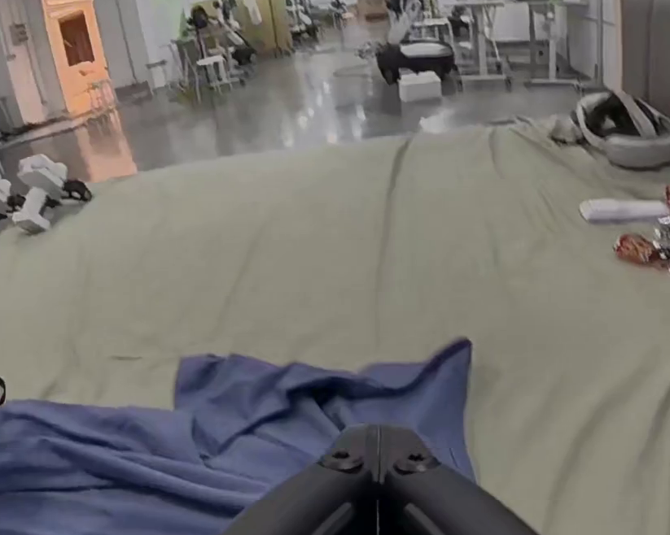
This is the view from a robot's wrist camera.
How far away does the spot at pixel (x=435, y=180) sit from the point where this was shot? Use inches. 33.8in
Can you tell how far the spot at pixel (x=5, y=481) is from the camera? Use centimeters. 38.1cm
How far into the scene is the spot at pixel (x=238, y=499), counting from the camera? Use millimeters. 360mm
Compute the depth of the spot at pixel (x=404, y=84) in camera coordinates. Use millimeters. 3422mm
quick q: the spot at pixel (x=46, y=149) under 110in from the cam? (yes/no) No
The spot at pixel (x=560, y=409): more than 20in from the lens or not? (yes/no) No
